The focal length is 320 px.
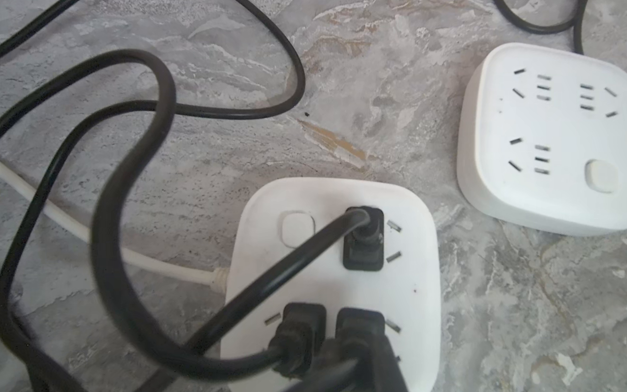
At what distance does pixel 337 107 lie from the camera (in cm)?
19.7

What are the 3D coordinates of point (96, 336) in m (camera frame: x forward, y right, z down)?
(0.180, -0.106, 0.064)

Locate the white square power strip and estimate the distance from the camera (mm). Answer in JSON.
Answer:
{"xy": [411, 223], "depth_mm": 142}

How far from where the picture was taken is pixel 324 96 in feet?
0.65

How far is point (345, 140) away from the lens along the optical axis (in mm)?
191

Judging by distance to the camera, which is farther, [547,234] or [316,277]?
[547,234]

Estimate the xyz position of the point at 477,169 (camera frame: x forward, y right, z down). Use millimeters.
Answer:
(152, 84, -12)

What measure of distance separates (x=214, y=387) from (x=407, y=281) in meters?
0.11

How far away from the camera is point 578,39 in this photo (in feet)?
0.61

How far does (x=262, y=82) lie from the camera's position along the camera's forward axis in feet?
0.67

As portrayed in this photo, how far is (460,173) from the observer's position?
0.17 m

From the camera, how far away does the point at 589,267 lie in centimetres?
16.4

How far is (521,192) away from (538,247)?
43mm

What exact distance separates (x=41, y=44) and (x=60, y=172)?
0.280 ft

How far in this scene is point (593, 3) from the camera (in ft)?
0.66

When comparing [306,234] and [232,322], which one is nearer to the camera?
[232,322]

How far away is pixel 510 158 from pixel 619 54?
0.458ft

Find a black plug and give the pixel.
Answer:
[360, 323]
